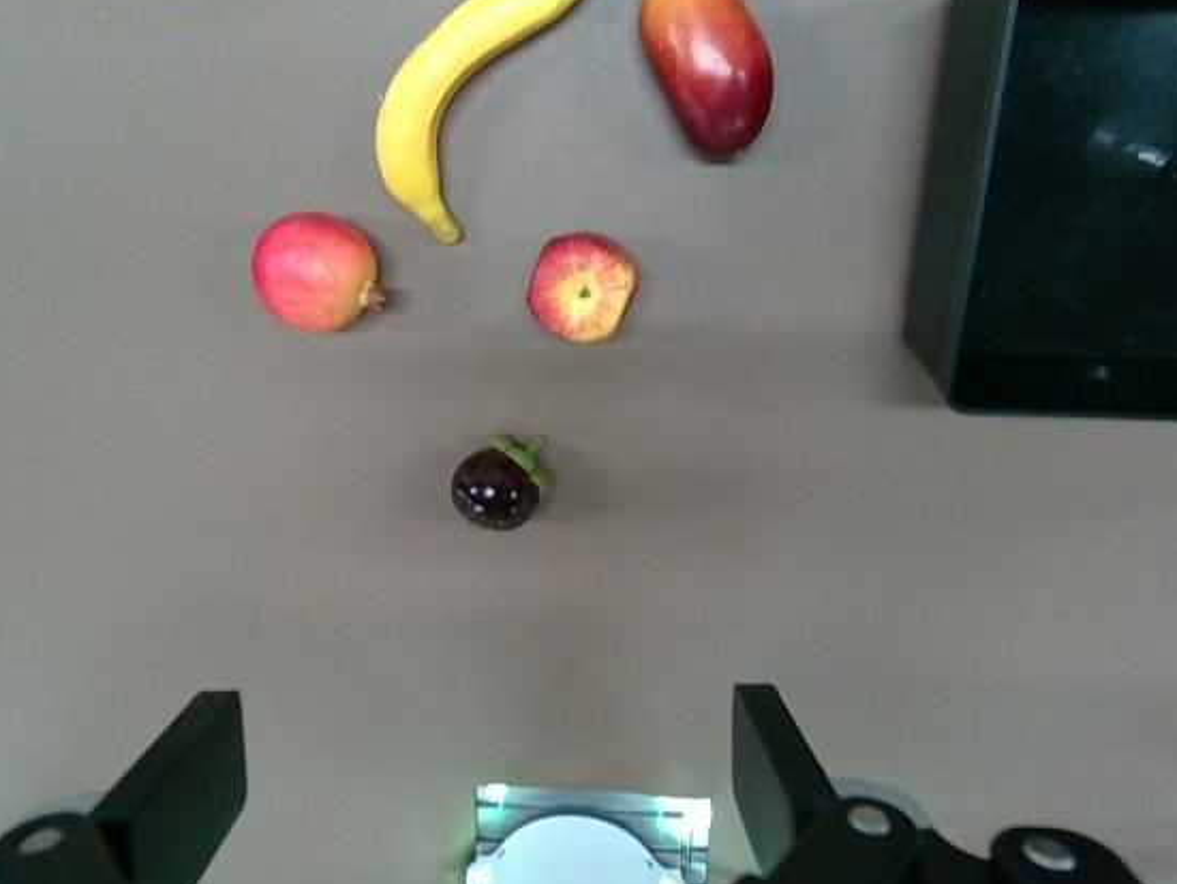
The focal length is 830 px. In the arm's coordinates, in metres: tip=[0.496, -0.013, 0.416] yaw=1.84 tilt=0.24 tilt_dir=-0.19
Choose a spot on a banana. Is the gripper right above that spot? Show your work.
Banana: at (461, 75)
Spot straight below the gripper: (590, 319)
Offset right in the picture: about -0.080 m
Offset up in the picture: about 0.143 m
Picture right, in the arm's axes = (cos(yaw), sin(yaw)) = (cos(1.84), sin(1.84)) = (-0.266, 0.964)
Picture up, in the arm's axes = (-sin(yaw), cos(yaw)) = (-0.964, -0.266)
Move = offset right * picture right + offset up * picture up = -0.080 * (-0.266, 0.964) + 0.143 * (-0.964, -0.266) = (-0.117, -0.115) m
Target = tip + move = (0.496, -0.013) + (-0.117, -0.115) = (0.379, -0.128) m
Length of the move = sqrt((-0.117)^2 + (-0.115)^2) = 0.164 m
Lined up (within 0.02 m)? 0.164 >= 0.02, so no
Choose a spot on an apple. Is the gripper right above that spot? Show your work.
Apple: at (583, 283)
Spot straight below the gripper: (590, 319)
Offset right in the picture: about -0.004 m
Offset up in the picture: about 0.022 m
Picture right, in the arm's axes = (cos(yaw), sin(yaw)) = (cos(1.84), sin(1.84)) = (-0.266, 0.964)
Picture up, in the arm's axes = (-sin(yaw), cos(yaw)) = (-0.964, -0.266)
Move = offset right * picture right + offset up * picture up = -0.004 * (-0.266, 0.964) + 0.022 * (-0.964, -0.266) = (-0.020, -0.010) m
Target = tip + move = (0.496, -0.013) + (-0.020, -0.010) = (0.476, -0.023) m
Length of the move = sqrt((-0.020)^2 + (-0.010)^2) = 0.022 m
Lined up (within 0.02 m)? 0.022 >= 0.02, so no
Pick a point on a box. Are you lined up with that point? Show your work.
Box: at (949, 193)
Spot straight below the gripper: (590, 319)
Offset right in the picture: about 0.202 m
Offset up in the picture: about 0.074 m
Picture right, in the arm's axes = (cos(yaw), sin(yaw)) = (cos(1.84), sin(1.84)) = (-0.266, 0.964)
Picture up, in the arm's axes = (-sin(yaw), cos(yaw)) = (-0.964, -0.266)
Move = offset right * picture right + offset up * picture up = 0.202 * (-0.266, 0.964) + 0.074 * (-0.964, -0.266) = (-0.125, 0.175) m
Target = tip + move = (0.496, -0.013) + (-0.125, 0.175) = (0.371, 0.162) m
Length of the move = sqrt((-0.125)^2 + 0.175^2) = 0.215 m
Lined up (within 0.02 m)? 0.215 >= 0.02, so no
